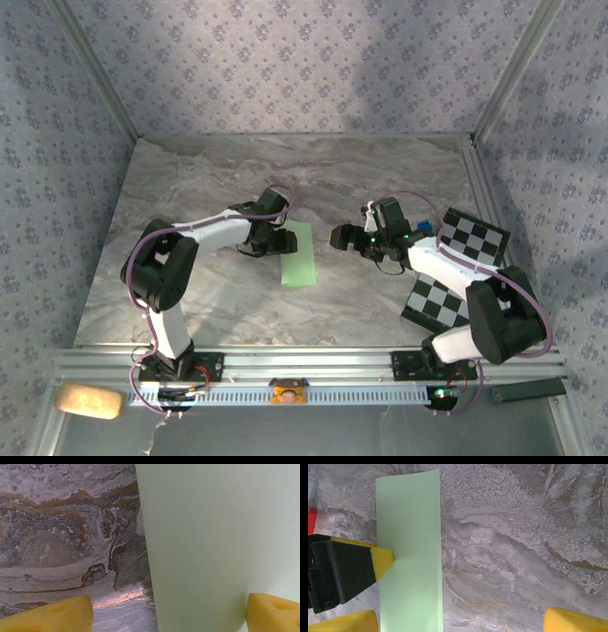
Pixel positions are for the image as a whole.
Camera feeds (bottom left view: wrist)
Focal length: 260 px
[request] Across and up/down, how far is the paper at (x=240, y=485) from where the TCP is pointing, in inches? Count right and down as positive.
[reply] (1.0, -1.6)
[request] remaining end effector advance to the paper at (x=240, y=485), in inches?
[reply] 0.9
